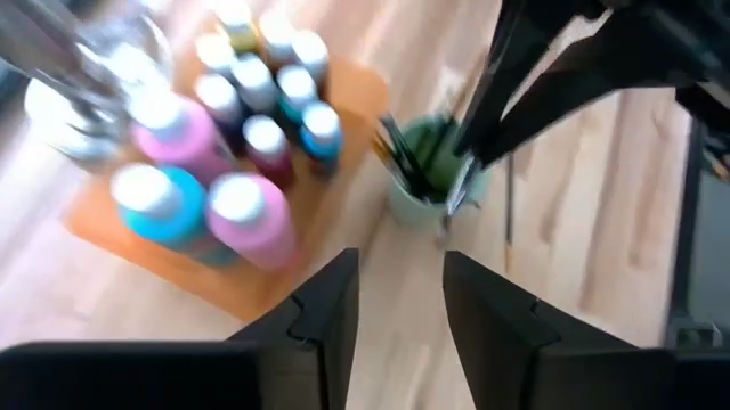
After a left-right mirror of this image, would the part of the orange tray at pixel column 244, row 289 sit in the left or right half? right
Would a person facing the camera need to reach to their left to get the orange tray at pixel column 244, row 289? no
